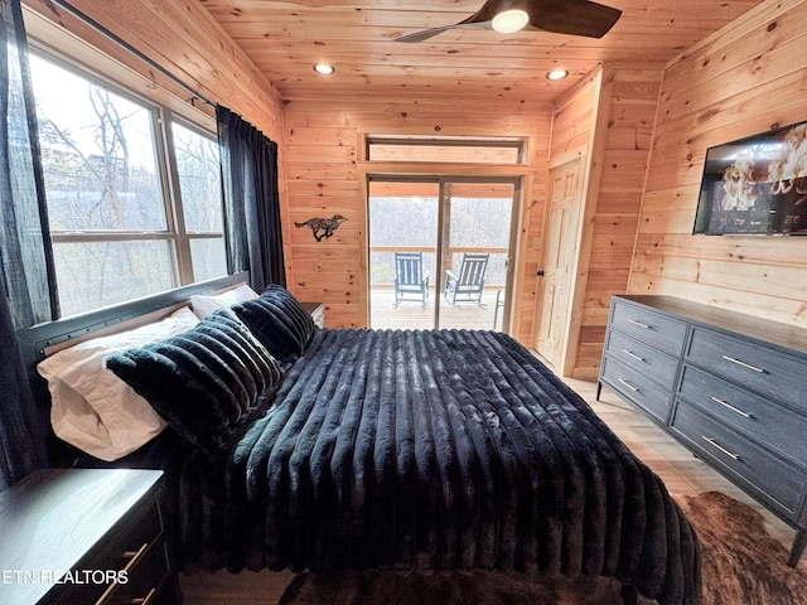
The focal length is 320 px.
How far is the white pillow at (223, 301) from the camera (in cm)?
182.3
